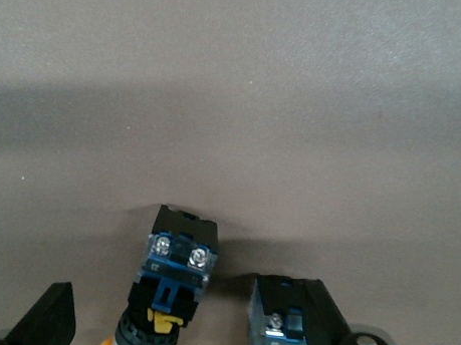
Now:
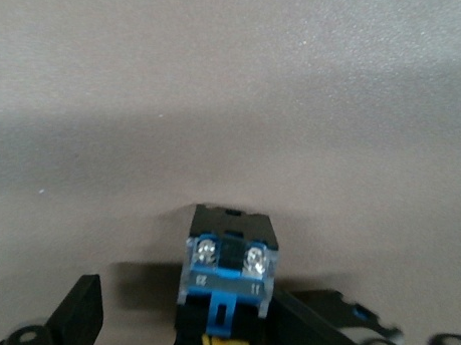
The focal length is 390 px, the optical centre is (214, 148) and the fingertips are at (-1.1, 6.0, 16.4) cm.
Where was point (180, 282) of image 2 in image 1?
[139, 264]
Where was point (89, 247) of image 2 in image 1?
[65, 225]
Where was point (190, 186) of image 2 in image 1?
[159, 185]
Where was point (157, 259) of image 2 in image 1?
[123, 241]
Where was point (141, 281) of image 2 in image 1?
[106, 257]
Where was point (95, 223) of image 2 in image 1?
[73, 208]
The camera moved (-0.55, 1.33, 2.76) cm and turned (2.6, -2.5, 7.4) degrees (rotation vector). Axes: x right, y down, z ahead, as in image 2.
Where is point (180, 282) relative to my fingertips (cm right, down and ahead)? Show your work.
Match in image 1: (139, 264)
Lens distortion: small
Without the rotation = (139, 264) rotated by (-2.6, 2.5, -7.4) degrees = (172, 290)
Parallax in x = 172 - 180 = -8 px, too small to triangulate
Depth by eye ≈ 12.1 cm
Right of the camera = (x - centre x) · depth / focal length = (180 - 214) · 12.1 / 390 = -1.1 cm
Down from the camera = (y - centre y) · depth / focal length = (282 - 148) · 12.1 / 390 = 4.2 cm
From the fingertips = (right, down, depth) - fingertips = (-1.1, 4.2, 12.1) - (-1.1, 6.0, 16.4) = (0.0, -1.8, -4.3) cm
Between the fingers? no
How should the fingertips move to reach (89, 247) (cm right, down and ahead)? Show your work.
Match in image 1: (65, 225)
Lens distortion: small
Without the rotation = (65, 225) rotated by (-2.6, 2.5, -7.4) degrees = (95, 260)
Parallax in y = 260 - 247 = 13 px
Pixels from centre = 260 - 148 = 112 px
Depth = (focal length · move down - pixels from centre · move ahead) / parallax = (390 · 1.33 - 112 · 2.76) / 13 = (518.7 - 309.12) / 13 = 209.58 / 13 = 16.1 cm
Right of the camera = (x - centre x) · depth / focal length = (89 - 214) · 16.1 / 390 = -5.2 cm
Down from the camera = (y - centre y) · depth / focal length = (247 - 148) · 16.1 / 390 = 4.1 cm
From the fingertips = (right, down, depth) - fingertips = (-5.2, 4.1, 16.1) - (-1.1, 6.0, 16.4) = (-4.1, -1.9, -0.3) cm
Between the fingers? no
